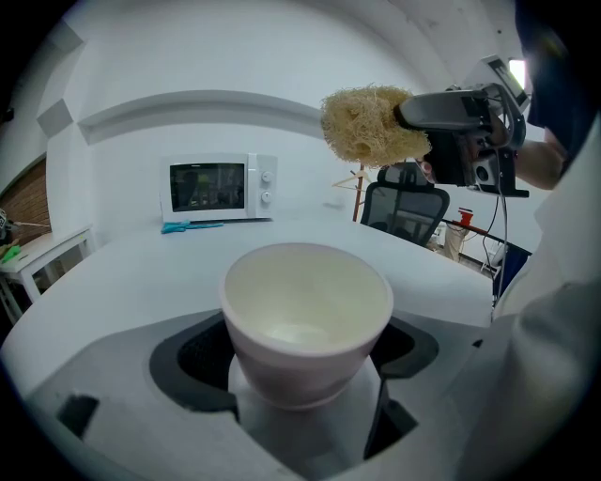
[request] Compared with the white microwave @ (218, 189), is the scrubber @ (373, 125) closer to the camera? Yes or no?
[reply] Yes
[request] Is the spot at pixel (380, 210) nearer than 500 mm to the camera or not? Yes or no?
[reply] No
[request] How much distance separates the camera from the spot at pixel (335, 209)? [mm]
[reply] 1256 mm
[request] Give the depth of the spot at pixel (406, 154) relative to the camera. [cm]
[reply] 8.9 cm
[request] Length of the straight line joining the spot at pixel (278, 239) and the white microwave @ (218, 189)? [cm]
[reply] 29.4 cm
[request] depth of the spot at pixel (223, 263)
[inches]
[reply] 9.2 in
